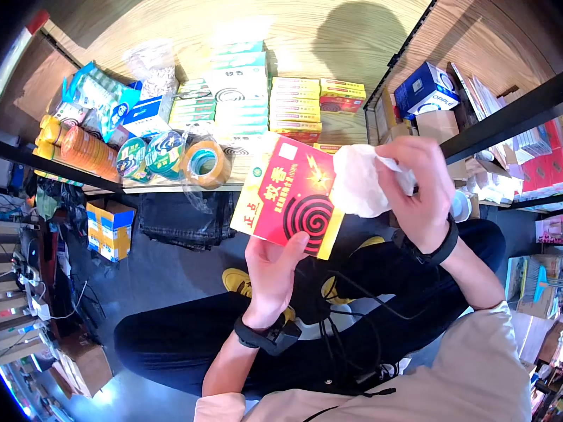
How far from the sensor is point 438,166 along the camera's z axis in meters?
0.16

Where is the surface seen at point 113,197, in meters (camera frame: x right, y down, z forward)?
(-0.750, -0.069, 0.747)

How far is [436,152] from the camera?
15.6 cm

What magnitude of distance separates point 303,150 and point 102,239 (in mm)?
890

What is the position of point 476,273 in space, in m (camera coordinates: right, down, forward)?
(0.282, 0.089, 0.208)

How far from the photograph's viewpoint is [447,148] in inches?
10.28

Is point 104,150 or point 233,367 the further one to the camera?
point 104,150

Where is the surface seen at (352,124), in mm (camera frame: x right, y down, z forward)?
(232, -292, 656)

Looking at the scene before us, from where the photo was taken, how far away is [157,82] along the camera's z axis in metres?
0.43

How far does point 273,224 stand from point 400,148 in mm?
171

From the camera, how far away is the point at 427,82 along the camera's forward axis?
38.6 centimetres

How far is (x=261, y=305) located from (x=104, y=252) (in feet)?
2.71

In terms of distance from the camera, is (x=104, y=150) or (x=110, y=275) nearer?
(x=104, y=150)

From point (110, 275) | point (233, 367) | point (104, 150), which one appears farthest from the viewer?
point (110, 275)

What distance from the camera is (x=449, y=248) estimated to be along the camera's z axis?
0.713 ft

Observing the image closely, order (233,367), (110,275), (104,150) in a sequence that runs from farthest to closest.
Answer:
(110,275), (104,150), (233,367)

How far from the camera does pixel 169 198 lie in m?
0.74

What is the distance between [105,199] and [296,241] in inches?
38.42

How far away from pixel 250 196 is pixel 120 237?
0.74 m

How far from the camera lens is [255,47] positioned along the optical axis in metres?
0.38

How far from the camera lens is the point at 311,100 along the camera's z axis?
1.728ft

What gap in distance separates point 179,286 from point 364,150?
793 mm
